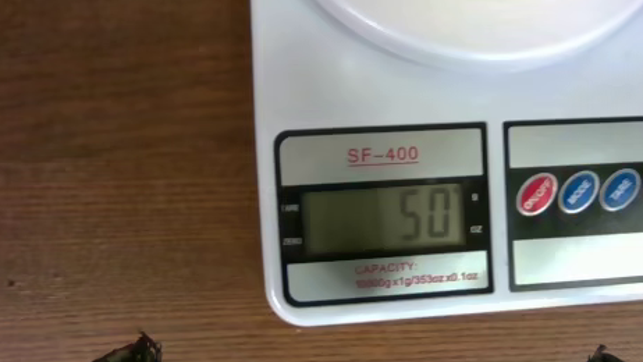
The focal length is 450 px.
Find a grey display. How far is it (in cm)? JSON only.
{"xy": [391, 219], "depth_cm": 14.6}
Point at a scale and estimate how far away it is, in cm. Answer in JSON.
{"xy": [483, 103], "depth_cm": 14.7}
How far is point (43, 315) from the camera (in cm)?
15.3
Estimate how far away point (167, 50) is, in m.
0.17
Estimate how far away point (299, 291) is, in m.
0.14
